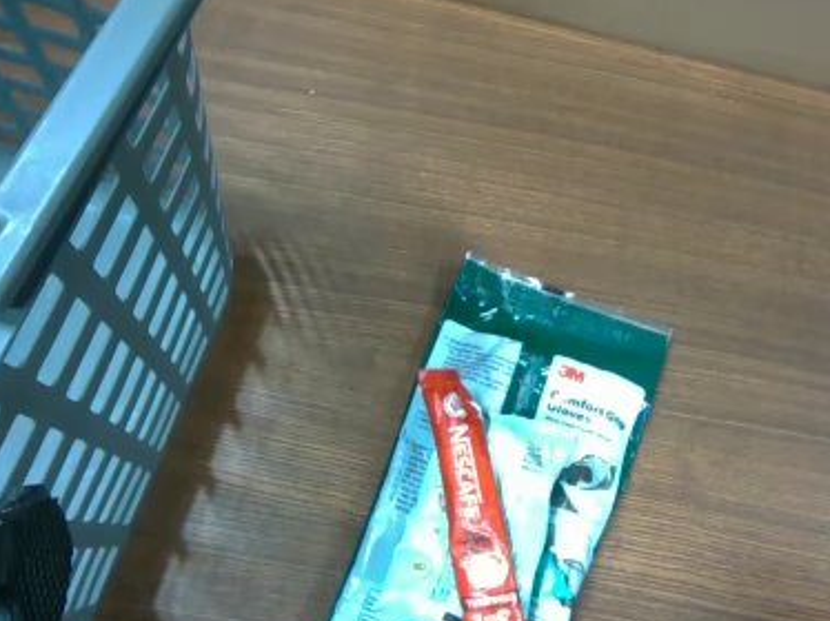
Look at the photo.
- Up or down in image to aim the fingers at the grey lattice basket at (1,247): up
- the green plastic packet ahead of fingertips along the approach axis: 29 cm
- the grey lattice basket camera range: 15 cm
